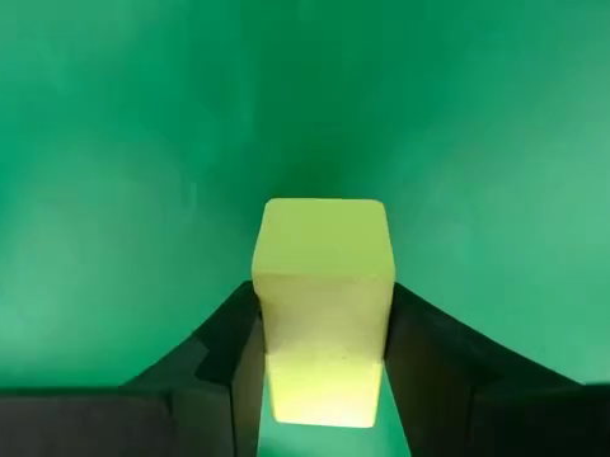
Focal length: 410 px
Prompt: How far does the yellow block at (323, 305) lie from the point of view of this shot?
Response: 8.8 centimetres

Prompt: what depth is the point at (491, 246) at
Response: 15.7 centimetres

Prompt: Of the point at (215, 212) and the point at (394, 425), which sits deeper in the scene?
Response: The point at (394, 425)

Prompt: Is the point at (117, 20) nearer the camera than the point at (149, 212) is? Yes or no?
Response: Yes

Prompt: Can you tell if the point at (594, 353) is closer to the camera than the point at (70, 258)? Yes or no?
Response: No

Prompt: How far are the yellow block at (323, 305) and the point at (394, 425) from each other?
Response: 15.9 centimetres

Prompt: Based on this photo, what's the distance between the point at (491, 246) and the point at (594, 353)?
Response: 10.3 centimetres

